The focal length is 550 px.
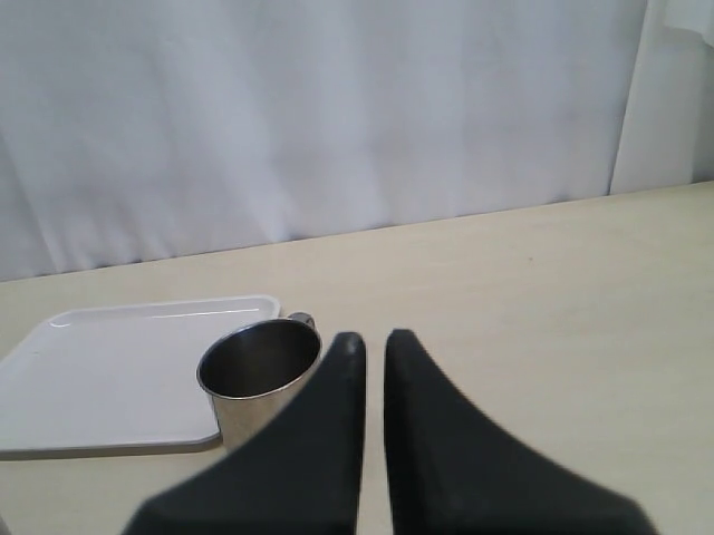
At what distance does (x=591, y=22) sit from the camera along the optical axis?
621 mm

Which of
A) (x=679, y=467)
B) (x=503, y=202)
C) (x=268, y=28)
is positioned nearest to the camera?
(x=679, y=467)

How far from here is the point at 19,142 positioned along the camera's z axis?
0.66 meters

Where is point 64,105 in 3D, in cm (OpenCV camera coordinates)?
(-33.6, -16.3, 64.0)

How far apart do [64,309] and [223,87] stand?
31.7 cm

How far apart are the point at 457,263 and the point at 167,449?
13.75 inches

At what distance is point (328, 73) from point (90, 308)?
377 mm

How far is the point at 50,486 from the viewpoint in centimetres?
39.7

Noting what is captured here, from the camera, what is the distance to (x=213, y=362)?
374 mm

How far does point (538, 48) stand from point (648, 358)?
0.37 meters

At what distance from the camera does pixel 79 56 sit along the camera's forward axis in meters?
0.61

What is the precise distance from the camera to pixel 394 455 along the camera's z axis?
9.9 cm

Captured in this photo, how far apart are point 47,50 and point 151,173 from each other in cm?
16.8

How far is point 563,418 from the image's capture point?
38.7cm

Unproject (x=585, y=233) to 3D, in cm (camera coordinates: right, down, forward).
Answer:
(26.4, -1.5, 63.8)

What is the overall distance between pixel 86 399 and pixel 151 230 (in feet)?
0.94

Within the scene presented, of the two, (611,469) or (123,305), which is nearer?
(611,469)

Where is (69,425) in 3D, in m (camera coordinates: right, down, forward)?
(-0.233, 0.145, 0.451)

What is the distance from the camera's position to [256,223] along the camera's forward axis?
72.1 centimetres

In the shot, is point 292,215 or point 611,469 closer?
point 611,469

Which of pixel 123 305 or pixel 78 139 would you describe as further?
pixel 78 139

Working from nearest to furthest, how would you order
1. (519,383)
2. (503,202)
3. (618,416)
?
(618,416), (519,383), (503,202)

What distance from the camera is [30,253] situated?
2.402 feet
